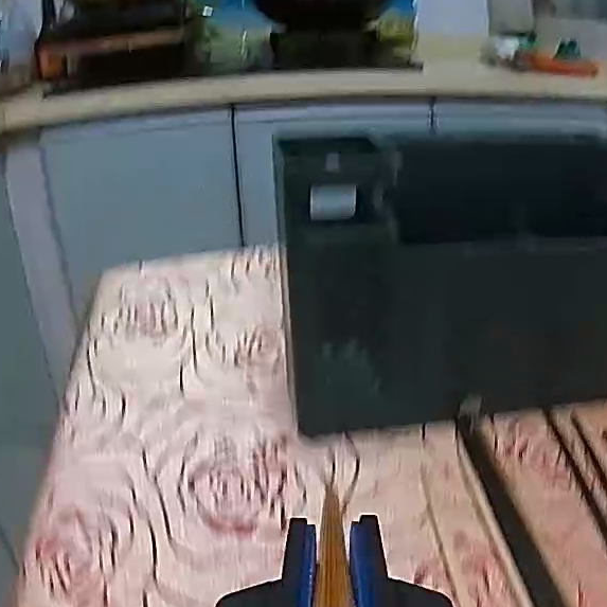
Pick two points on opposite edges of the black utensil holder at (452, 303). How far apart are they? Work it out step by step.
Real size ≈ 16.0 cm
Edges: (452, 134), (473, 407)
Size in pixels = √((473 − 452)² + (407 − 134)²) = 274 px
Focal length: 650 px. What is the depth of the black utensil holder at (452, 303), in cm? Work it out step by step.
Depth = focal length × real size ÷ size in pixels = 650 × 16.0 ÷ 274 = 38.0 cm
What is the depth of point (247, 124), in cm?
110.4
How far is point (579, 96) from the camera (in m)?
1.12
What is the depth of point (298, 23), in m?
1.21
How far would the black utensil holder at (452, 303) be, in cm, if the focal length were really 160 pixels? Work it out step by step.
Depth = focal length × real size ÷ size in pixels = 160 × 16.0 ÷ 274 = 9.3 cm
